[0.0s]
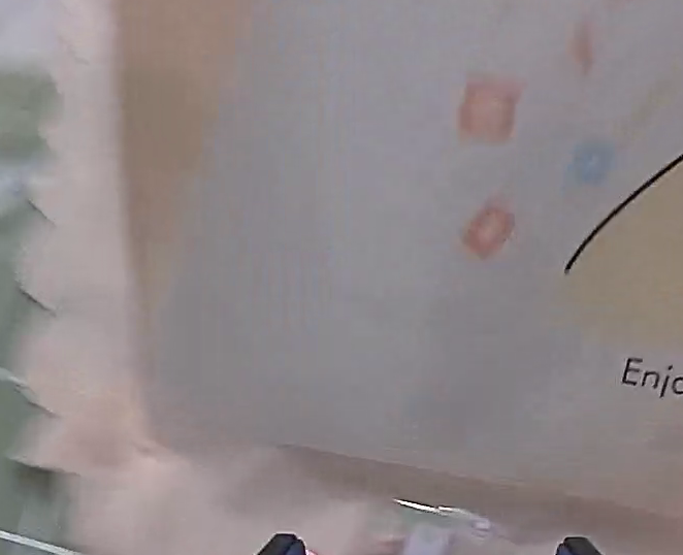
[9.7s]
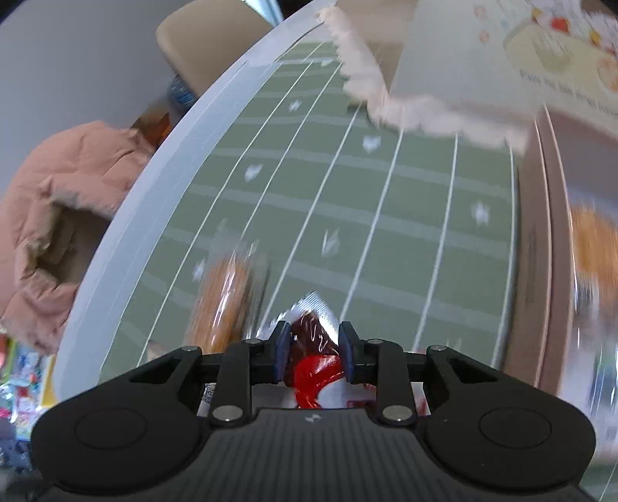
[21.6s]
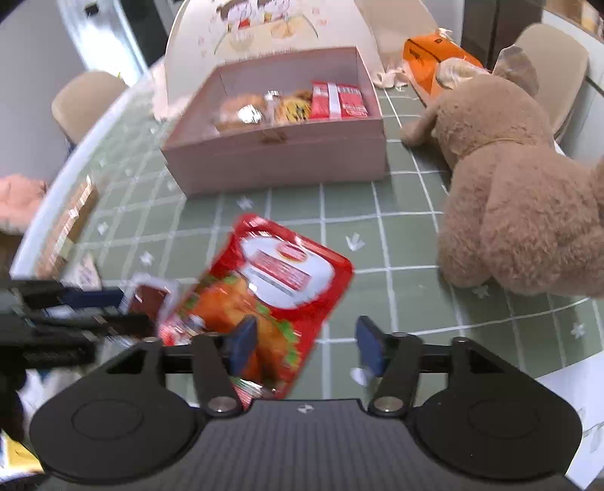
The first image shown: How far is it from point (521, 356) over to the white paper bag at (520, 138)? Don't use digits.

five centimetres

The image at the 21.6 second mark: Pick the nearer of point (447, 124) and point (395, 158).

point (447, 124)

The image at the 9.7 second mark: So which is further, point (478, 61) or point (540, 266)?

point (478, 61)

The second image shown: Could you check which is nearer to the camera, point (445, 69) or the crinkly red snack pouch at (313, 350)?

the crinkly red snack pouch at (313, 350)

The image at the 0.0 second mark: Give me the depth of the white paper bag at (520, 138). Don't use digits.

fifteen centimetres

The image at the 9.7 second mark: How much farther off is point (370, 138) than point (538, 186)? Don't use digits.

nine centimetres

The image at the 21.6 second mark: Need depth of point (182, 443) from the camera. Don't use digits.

four centimetres

